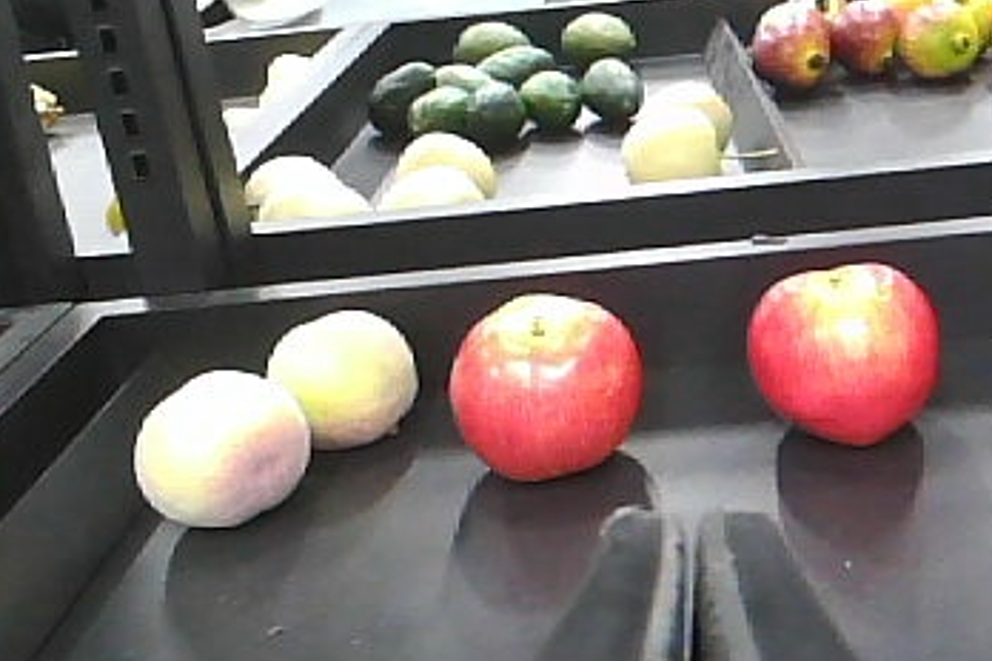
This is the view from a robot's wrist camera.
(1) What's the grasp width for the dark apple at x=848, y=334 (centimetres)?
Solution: Probably around 9.6 centimetres.
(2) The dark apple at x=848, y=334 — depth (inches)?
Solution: Approximately 27.1 inches.
